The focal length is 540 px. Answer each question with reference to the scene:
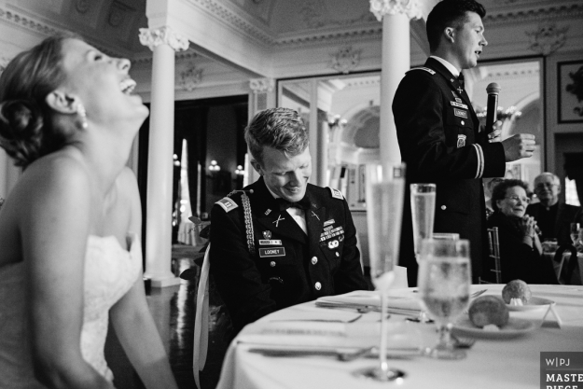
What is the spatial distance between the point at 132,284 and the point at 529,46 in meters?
8.75

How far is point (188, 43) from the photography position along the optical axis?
8046mm

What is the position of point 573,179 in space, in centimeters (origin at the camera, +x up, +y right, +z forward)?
(24, 451, 865)

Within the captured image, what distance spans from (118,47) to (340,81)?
4895 millimetres

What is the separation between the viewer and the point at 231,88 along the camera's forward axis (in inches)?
441

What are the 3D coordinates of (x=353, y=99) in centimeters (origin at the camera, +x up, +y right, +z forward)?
(247, 162, 1393)

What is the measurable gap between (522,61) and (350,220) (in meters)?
7.79

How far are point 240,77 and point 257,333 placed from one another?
10435mm

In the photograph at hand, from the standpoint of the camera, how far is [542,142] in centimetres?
861

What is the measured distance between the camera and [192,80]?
454 inches

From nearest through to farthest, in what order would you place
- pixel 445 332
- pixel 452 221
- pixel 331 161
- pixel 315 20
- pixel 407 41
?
pixel 445 332 → pixel 452 221 → pixel 407 41 → pixel 315 20 → pixel 331 161

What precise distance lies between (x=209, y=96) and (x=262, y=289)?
10.1 m

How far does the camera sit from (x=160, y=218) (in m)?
7.73

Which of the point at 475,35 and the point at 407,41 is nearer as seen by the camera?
the point at 475,35

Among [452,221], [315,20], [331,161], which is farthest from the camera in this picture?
[331,161]

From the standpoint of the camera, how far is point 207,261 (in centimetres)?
189

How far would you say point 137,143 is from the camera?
12007mm

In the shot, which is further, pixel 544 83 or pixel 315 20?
pixel 315 20

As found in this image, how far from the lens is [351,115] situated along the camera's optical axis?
46.7 feet

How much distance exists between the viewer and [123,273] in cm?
119

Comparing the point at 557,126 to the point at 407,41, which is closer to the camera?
the point at 407,41

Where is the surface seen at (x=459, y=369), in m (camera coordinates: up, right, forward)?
(-0.28, 0.27, 0.87)

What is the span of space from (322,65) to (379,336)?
9.59 meters
